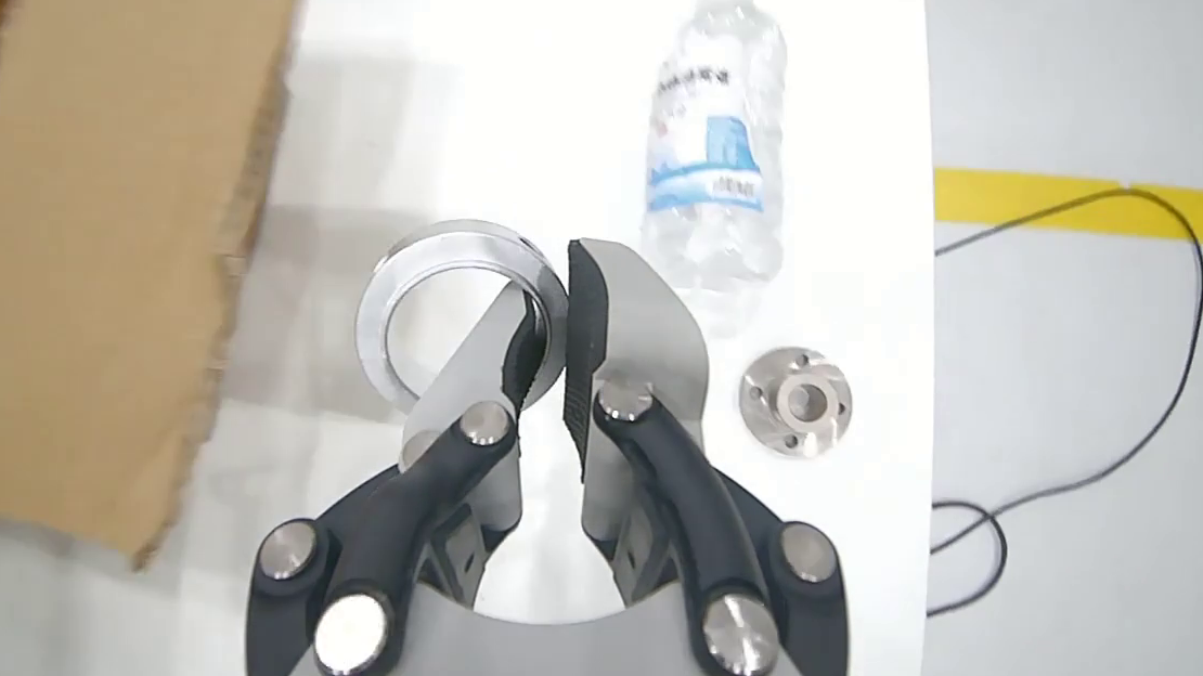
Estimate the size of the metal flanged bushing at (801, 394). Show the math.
True size ≈ 5.6 cm
Endpoints: (757, 439), (832, 364)
Size in the image = √((832 - 757)² + (439 - 364)²) = 106 px
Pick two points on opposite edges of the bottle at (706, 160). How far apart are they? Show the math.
True size ≈ 6.6 cm
Endpoints: (647, 159), (780, 162)
Size in the image = √((780 - 647)² + (162 - 159)²) = 133 px
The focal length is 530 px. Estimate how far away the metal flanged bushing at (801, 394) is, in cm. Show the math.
Distance = focal length × true size / size in the image = 530 × 5.6 / 106 = 28.0 cm
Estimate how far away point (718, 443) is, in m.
0.284
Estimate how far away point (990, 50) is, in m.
0.872
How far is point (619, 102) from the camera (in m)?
0.319
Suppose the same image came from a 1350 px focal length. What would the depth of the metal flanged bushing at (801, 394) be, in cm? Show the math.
Distance = focal length × true size / size in the image = 1350 × 5.6 / 106 = 71.3 cm
